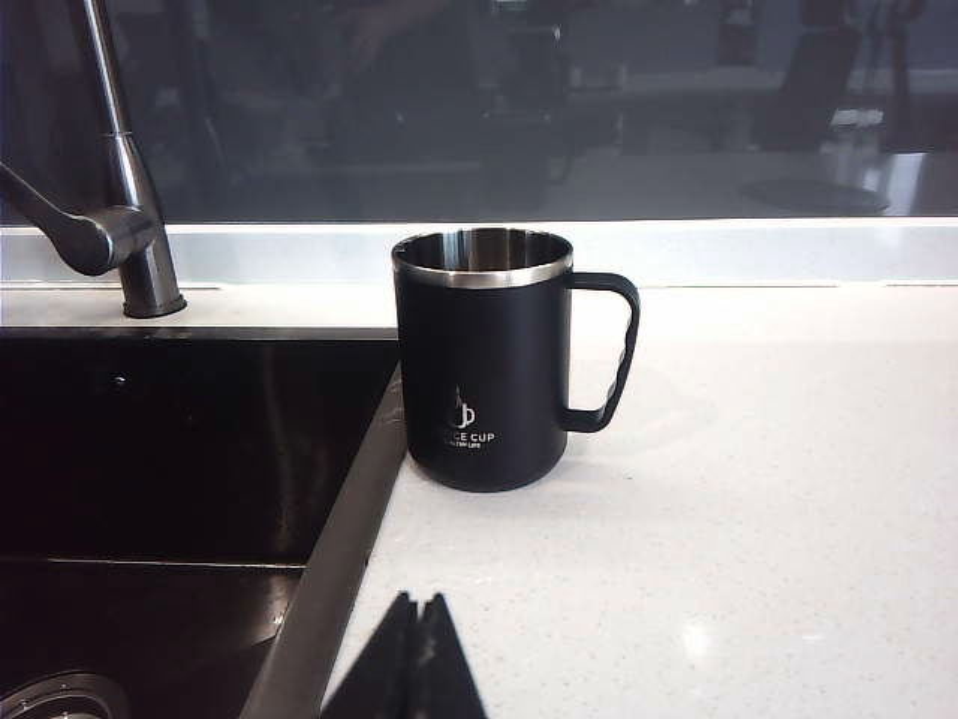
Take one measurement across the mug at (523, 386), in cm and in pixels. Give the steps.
Real size: about 12.4 cm
Endpoints: (512, 228), (531, 483)
Size in pixels = sqrt((531 - 512)^2 + (483 - 228)^2) = 256 px
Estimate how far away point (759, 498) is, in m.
0.316
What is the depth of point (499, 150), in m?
0.590
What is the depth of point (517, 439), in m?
0.309
